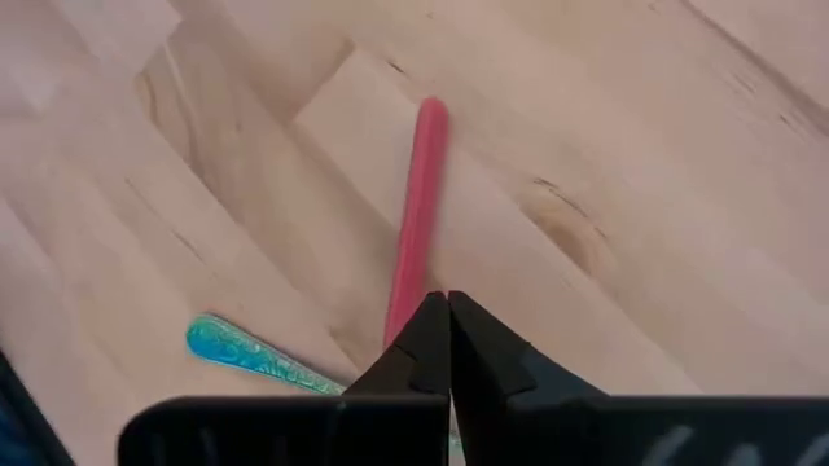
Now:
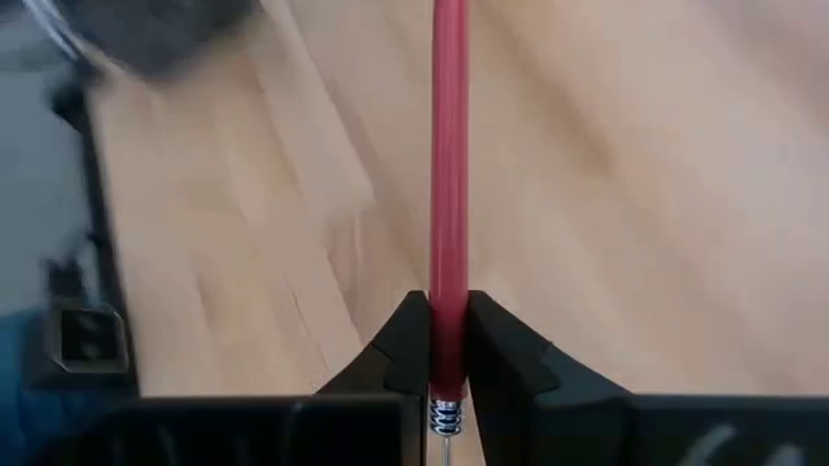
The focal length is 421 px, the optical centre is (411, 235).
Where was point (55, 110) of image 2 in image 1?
out of view
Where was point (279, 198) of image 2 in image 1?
[72, 80]
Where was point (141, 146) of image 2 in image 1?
out of view
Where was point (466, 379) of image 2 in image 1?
on the gripper
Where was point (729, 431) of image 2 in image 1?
on the gripper
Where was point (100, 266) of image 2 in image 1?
out of view
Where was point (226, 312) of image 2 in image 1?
[70, 242]
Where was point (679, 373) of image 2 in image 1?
[624, 90]
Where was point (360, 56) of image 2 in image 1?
out of view
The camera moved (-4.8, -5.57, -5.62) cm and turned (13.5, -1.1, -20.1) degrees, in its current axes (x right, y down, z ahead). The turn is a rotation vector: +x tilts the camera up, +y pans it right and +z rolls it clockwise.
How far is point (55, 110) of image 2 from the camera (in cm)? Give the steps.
In image 1: out of view, so can't triangulate
Depth by eye ≈ 37.2 cm
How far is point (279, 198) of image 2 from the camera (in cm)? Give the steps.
In image 1: (72, 80)
Lens distortion: small
Without the rotation = (72, 80) rotated by (-13.5, 1.1, 20.1) degrees = (162, 91)
Disparity in x = 162 − 279 = -117 px
Pixels from centre = 162 − 411 = -249 px
Depth = (focal length × move right − pixels from centre × move ahead) / disparity = (421 × (-4.8) − (-249) × (-5.62)) / (-117) = (-2020.8 − 1399.38) / (-117) = -3420.18 / (-117) = 29.2 cm
